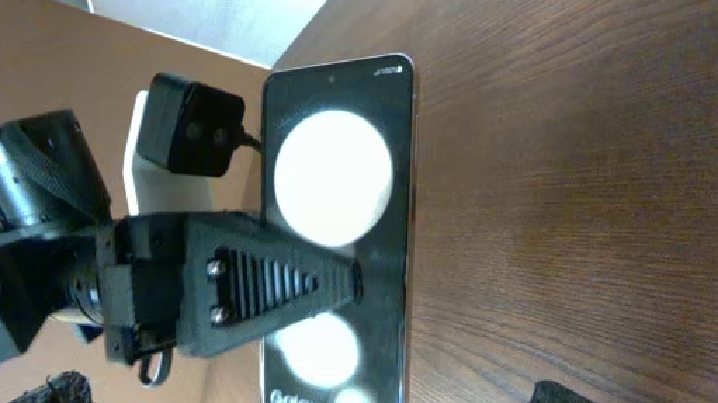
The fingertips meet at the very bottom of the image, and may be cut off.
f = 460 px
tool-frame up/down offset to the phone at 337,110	Up: 1.5in.
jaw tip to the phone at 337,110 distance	5.0in.
